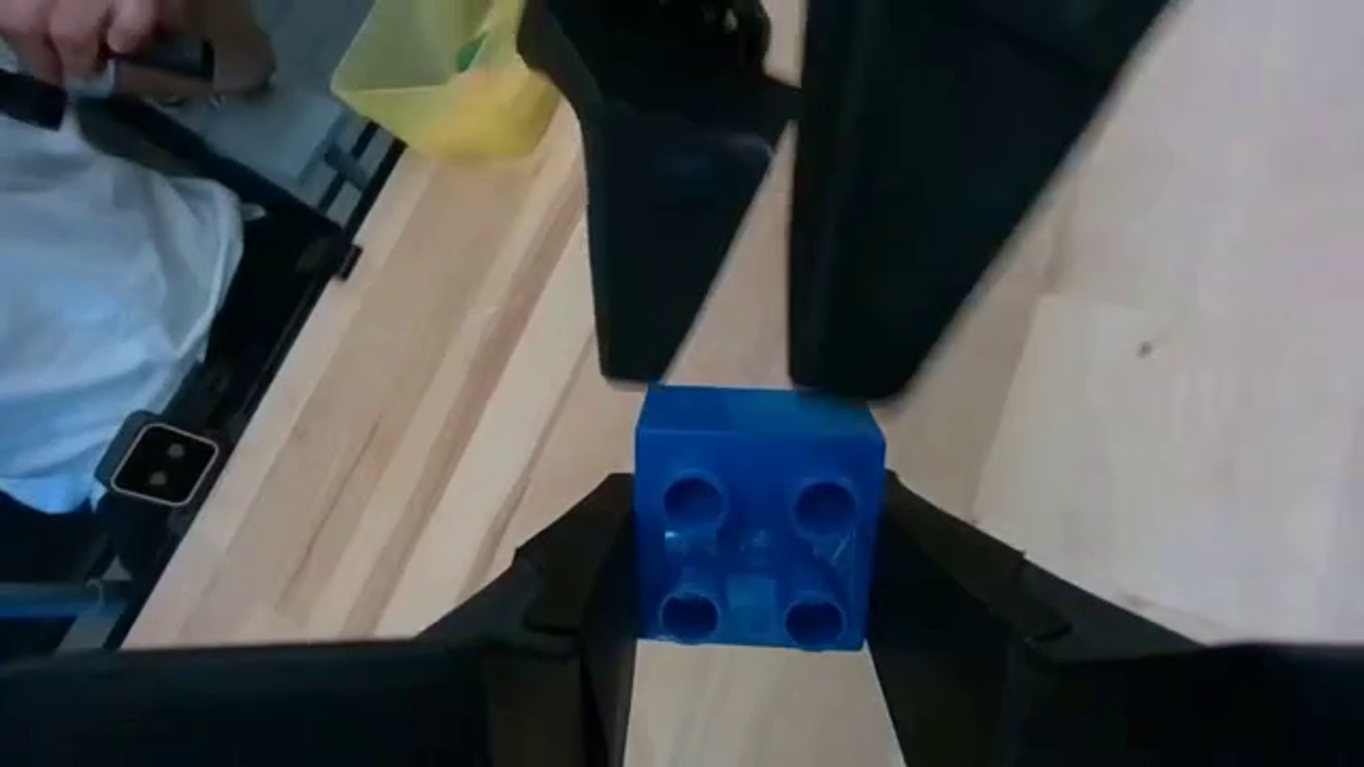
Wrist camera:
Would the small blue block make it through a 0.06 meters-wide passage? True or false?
True
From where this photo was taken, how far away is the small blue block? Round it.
Approx. 0.08 meters
